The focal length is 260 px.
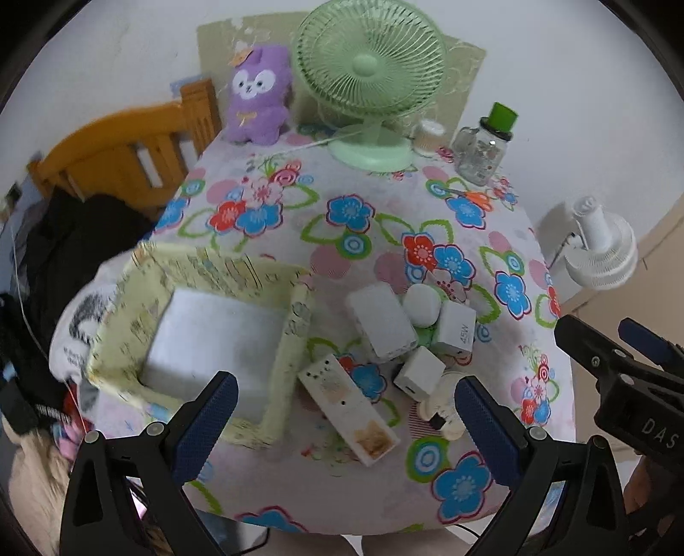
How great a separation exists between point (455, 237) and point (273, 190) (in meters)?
0.309

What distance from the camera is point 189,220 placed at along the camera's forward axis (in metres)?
0.359

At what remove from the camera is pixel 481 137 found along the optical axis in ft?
1.270

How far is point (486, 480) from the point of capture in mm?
233

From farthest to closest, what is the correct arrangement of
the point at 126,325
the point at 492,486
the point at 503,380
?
1. the point at 503,380
2. the point at 492,486
3. the point at 126,325

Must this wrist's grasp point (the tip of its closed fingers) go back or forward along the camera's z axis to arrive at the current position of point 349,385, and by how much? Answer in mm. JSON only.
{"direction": "forward", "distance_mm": 128}

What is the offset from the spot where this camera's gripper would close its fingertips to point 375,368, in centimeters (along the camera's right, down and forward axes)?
(3.5, 4.5, 15.9)

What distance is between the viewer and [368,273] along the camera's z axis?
344 mm

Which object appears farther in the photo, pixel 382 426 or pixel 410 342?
pixel 410 342

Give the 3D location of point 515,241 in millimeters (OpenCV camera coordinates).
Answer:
(323, -107, 413)

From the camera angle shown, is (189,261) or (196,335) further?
(196,335)

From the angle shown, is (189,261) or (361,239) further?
(361,239)

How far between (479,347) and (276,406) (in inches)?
10.57

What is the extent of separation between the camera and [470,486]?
0.753ft

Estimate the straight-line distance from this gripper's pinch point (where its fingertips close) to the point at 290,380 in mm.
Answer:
84

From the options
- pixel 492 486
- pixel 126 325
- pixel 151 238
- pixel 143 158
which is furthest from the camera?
pixel 143 158

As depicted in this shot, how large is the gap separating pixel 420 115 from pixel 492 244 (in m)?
0.344

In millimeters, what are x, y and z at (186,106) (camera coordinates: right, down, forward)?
(-356, -431, 390)

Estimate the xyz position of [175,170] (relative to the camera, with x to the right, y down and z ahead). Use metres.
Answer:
(-0.480, -0.361, 0.565)

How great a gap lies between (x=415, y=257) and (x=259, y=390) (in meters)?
0.270

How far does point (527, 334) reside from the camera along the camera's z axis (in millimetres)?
329

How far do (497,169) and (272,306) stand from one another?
63.4cm

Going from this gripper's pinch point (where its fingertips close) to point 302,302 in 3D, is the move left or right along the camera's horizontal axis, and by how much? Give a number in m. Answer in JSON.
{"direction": "left", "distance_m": 0.035}

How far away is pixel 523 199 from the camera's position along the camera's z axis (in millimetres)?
643

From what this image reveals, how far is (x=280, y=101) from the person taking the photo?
1.303ft

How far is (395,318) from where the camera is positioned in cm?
28.7

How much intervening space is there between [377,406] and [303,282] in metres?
0.159
